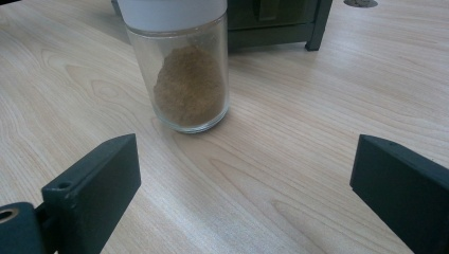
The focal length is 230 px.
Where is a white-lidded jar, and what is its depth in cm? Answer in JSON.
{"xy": [175, 28], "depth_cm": 10.8}
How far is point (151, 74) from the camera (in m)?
0.13
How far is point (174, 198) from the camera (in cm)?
13.3
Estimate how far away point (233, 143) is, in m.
0.16
